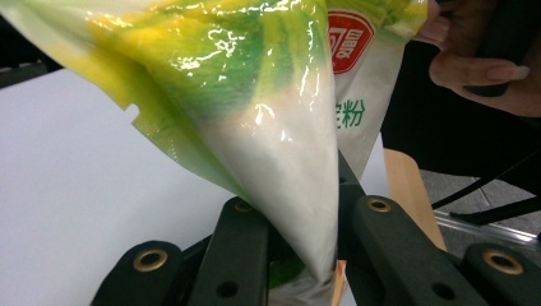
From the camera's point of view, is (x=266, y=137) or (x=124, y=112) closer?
(x=266, y=137)

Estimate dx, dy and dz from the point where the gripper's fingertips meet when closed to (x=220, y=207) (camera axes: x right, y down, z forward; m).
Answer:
(-0.054, 0.045, 0.132)

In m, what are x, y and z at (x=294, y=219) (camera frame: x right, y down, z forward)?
(0.006, 0.017, 0.071)

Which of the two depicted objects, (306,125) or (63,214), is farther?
(63,214)

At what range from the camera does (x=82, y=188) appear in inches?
9.51

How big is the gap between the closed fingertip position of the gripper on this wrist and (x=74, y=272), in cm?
17.2

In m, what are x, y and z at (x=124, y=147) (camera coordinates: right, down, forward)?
(-0.159, -0.007, 0.299)

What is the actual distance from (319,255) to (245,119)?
0.041 metres

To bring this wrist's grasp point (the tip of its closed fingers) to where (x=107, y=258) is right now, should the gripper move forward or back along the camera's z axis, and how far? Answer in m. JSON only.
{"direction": "forward", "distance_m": 0.079}

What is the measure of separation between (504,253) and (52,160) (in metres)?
0.336

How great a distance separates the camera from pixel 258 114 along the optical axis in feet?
0.216

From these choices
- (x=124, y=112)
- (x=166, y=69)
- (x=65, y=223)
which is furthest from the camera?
(x=124, y=112)

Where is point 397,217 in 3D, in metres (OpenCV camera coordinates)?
(0.031, 0.016, 0.068)

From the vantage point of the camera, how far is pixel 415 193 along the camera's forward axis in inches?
12.57

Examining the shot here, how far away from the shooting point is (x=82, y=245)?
196 millimetres

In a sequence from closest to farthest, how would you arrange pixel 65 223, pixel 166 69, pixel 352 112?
1. pixel 166 69
2. pixel 352 112
3. pixel 65 223

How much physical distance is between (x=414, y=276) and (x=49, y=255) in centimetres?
22.8

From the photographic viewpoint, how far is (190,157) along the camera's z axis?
0.078 metres

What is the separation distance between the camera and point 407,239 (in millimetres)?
60

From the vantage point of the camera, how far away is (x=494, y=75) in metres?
0.177

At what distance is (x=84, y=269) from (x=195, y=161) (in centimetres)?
16.3

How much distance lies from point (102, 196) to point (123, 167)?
42 millimetres

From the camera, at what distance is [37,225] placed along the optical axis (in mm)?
206

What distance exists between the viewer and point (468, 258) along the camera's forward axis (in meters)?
0.055

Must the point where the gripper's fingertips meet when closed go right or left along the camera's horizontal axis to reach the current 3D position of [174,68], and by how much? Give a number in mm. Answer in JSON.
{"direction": "left", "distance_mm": 31}

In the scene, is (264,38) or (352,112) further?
(352,112)

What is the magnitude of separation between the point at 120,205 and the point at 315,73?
21.9 centimetres
